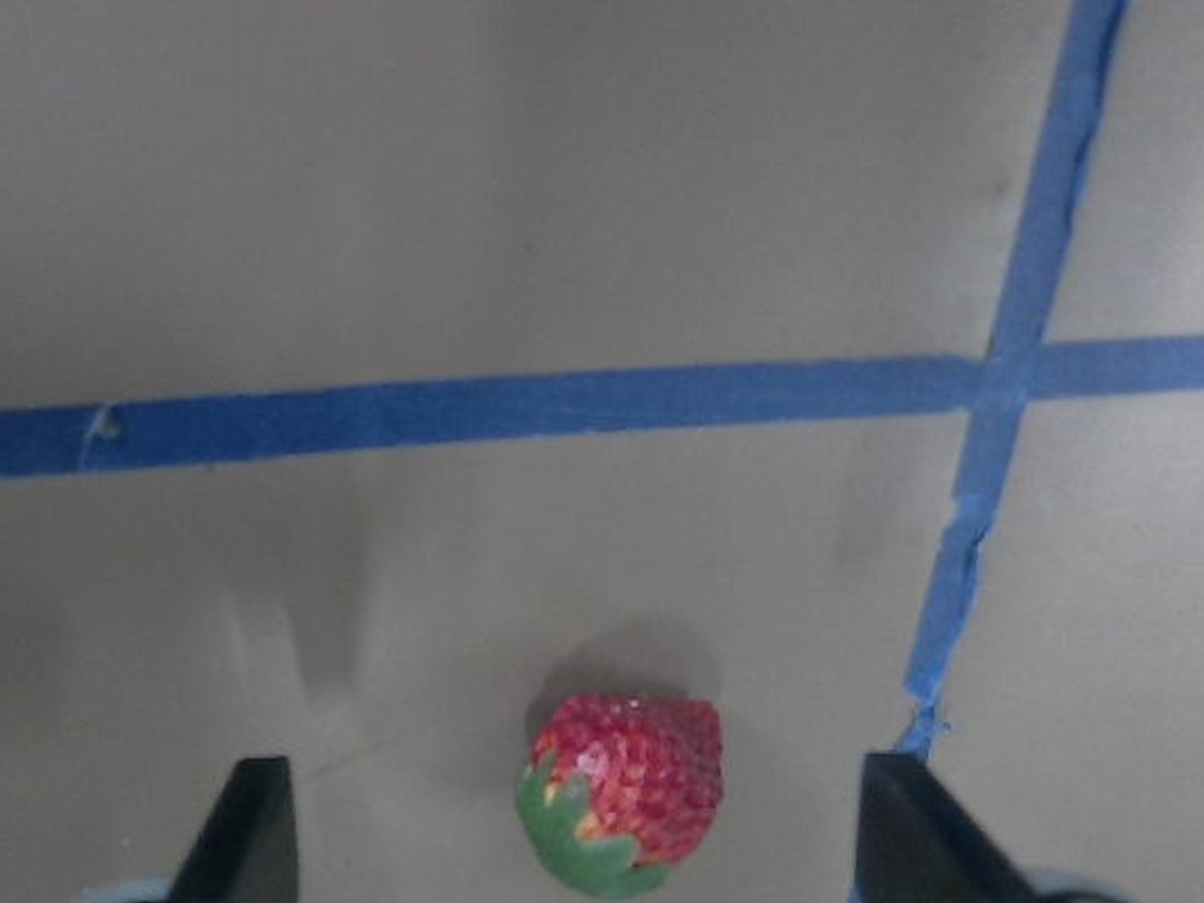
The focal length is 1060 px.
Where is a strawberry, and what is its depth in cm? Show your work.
Position in the image: (620, 791)
Edge pixels: (518, 795), (721, 795)
Apparent span = 721 - 518 = 203 px
True span ≈ 3.2 cm
Depth = focal length × true span / apparent span = 1060 × 3.2 / 203 = 16.7 cm
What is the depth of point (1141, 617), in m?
0.202
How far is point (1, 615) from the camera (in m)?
0.151
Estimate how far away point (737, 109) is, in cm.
14.0
